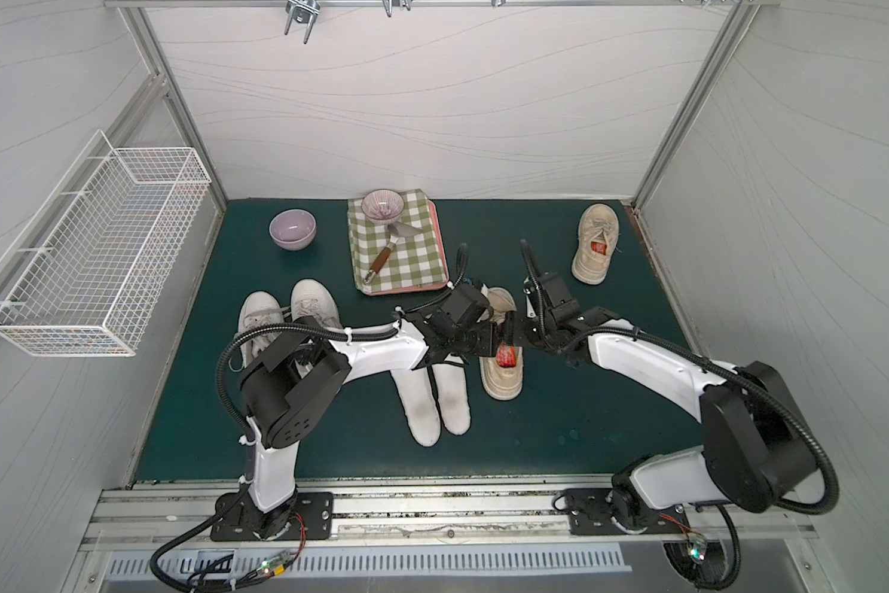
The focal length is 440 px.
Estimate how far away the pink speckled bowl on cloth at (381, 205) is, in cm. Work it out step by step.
Actual span: about 11.9 cm
Endpoints: (359, 205), (403, 205)
Span in pixels = 403 - 359 = 44 px
Depth = focal length * actual span / span in pixels = 440 * 11.9 / 44 = 119.0 cm
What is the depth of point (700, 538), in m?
0.723
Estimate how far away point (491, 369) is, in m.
0.867
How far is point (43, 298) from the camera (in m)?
0.626
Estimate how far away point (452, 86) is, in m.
1.008
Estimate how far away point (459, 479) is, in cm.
81.5
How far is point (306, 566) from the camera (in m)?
0.711
